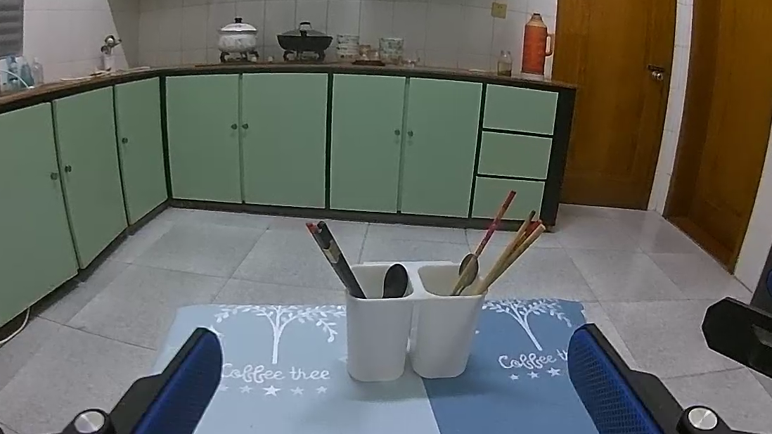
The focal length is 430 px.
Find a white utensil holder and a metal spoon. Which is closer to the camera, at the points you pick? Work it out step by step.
White utensil holder: pixel (380, 321), depth ≈ 43.3 cm
Metal spoon: pixel (396, 280), depth ≈ 48.4 cm
Compare the depths: 43.3 < 48.4
Answer: white utensil holder
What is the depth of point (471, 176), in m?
2.128
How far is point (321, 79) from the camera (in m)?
1.990
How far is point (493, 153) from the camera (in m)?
2.079
